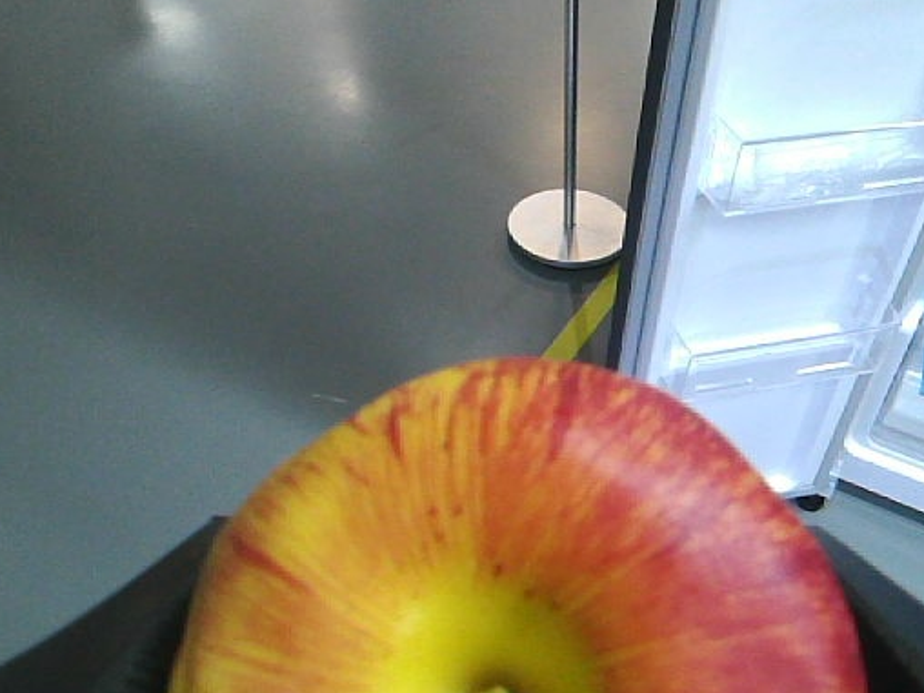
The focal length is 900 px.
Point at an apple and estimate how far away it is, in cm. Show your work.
Pixel: (521, 601)
Edges: (197, 592), (841, 592)
Apparent size = 841 - 197 = 644 px
Actual size ~ 6.3 cm
Depth = focal length * actual size / apparent size = 900 * 6.3 / 644 = 8.8 cm
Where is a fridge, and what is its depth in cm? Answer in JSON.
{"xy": [864, 259], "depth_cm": 108.7}
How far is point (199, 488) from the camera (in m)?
1.485
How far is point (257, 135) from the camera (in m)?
2.300
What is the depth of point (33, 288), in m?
1.850
